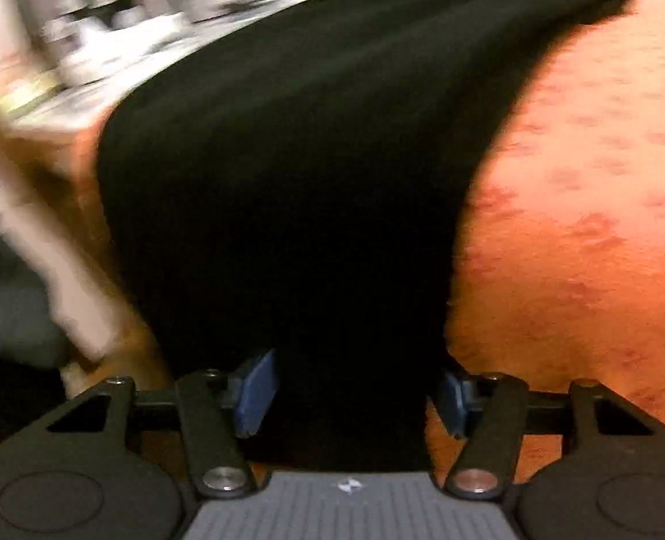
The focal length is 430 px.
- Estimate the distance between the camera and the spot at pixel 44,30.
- 61.1 centimetres.
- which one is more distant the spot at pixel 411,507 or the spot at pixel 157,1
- The spot at pixel 157,1.
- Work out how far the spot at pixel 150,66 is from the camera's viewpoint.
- 48.7 centimetres.
